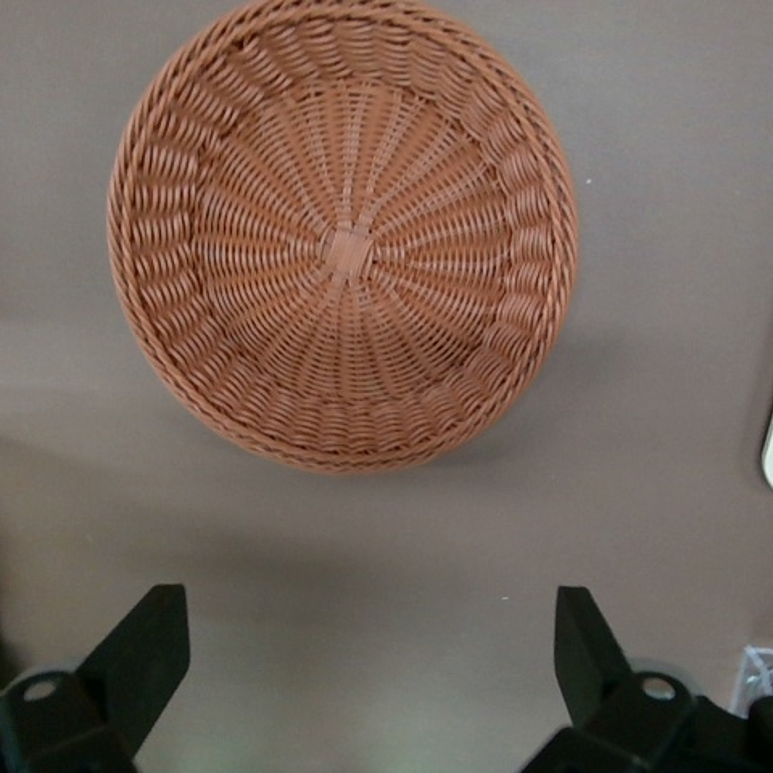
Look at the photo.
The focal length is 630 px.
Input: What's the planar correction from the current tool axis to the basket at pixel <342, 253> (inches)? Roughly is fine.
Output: The in-plane displacement from the gripper axis to the basket at pixel <342, 253> amounts to 2 inches left and 4 inches up.
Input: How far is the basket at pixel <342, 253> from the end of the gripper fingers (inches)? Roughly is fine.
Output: The fingertips are 12 inches from the basket at pixel <342, 253>.
